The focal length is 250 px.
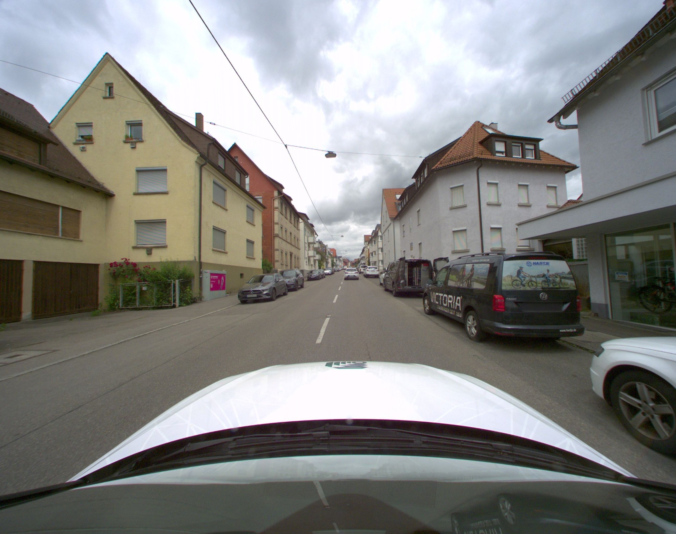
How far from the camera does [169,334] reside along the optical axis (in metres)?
6.93

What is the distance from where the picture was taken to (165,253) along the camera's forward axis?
13.6 meters

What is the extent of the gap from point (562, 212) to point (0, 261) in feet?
61.7

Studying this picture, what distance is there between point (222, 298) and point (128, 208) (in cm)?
686

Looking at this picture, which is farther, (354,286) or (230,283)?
(354,286)

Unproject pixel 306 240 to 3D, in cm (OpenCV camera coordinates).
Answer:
(-719, -486, 5039)

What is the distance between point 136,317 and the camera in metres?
9.84

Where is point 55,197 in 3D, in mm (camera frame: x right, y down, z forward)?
(-12970, -3031, 11425)

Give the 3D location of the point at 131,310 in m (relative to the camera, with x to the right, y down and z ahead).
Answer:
(-10.63, 2.24, 12.71)

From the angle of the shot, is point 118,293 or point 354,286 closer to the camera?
point 118,293

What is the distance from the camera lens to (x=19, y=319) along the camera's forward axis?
1006 centimetres

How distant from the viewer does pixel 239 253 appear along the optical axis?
1914cm

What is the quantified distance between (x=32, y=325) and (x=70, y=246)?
4.05 metres

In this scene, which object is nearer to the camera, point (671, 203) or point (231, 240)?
point (671, 203)

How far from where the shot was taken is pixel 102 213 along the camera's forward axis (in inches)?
536

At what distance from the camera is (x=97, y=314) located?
38.8ft

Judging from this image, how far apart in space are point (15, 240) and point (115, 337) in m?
8.22

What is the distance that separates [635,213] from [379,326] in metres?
5.56

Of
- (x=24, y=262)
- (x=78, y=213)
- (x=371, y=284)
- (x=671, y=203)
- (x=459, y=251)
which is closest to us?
(x=671, y=203)

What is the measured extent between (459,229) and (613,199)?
12035mm

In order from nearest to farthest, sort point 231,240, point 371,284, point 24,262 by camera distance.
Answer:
point 24,262
point 231,240
point 371,284

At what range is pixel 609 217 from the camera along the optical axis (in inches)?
207

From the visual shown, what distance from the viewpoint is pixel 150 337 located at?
21.9 feet
